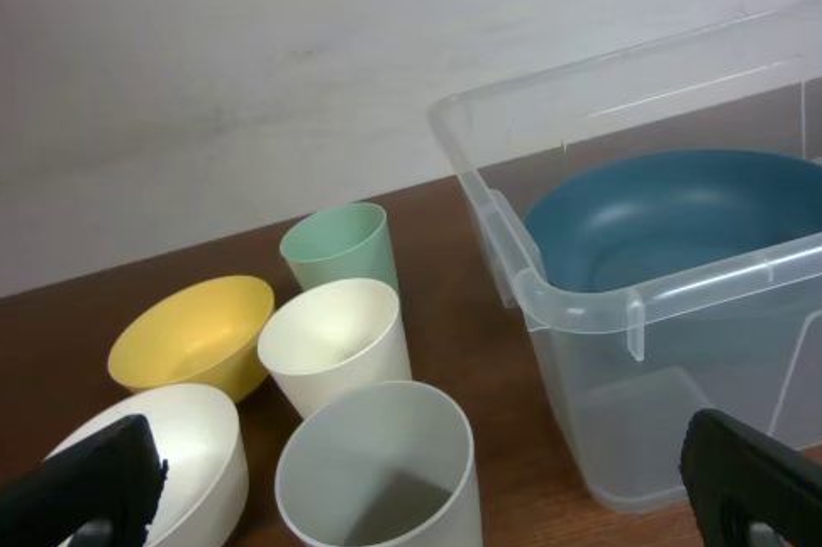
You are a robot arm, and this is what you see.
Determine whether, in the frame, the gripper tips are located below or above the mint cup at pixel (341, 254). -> Below
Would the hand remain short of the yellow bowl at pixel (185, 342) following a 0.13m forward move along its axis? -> Yes
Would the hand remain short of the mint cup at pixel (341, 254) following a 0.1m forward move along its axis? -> Yes
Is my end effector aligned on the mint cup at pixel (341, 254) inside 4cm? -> No
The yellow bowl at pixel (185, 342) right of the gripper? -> No
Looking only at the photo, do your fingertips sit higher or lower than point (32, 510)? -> Higher
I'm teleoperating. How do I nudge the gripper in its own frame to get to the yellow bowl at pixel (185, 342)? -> Left by 0.189m, down by 0.183m, forward by 0.282m
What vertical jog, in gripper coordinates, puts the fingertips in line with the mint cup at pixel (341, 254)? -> Down by 0.081m
